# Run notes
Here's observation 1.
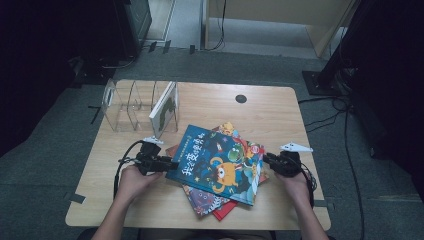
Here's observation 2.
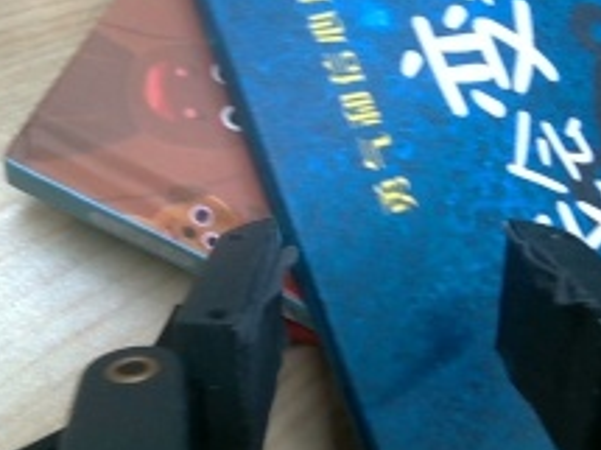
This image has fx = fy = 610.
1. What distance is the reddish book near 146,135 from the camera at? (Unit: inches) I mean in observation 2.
4.5 inches
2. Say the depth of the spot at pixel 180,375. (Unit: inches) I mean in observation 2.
2.7 inches
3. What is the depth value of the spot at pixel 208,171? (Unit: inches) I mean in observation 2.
4.5 inches
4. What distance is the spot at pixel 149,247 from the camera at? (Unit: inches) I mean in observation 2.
4.4 inches
